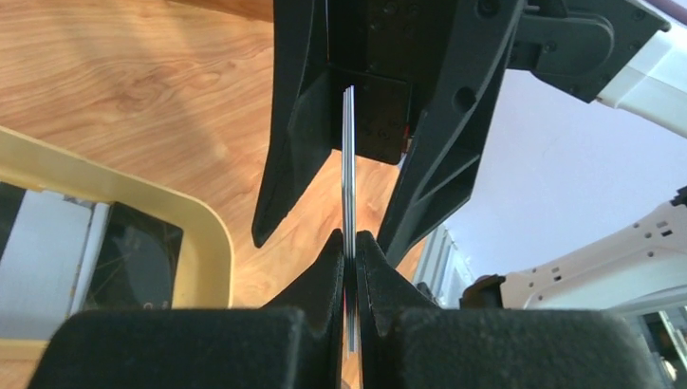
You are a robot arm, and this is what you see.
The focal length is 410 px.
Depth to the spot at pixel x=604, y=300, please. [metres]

0.385 m.

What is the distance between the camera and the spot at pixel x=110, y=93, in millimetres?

That's 312 mm.

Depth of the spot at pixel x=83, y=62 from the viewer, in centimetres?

Somewhere near 30.3 cm.

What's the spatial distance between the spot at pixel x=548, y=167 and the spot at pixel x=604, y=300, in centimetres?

35.7 cm

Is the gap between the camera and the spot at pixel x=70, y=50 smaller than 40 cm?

Yes

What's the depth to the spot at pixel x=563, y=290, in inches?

It's about 16.0 in away.

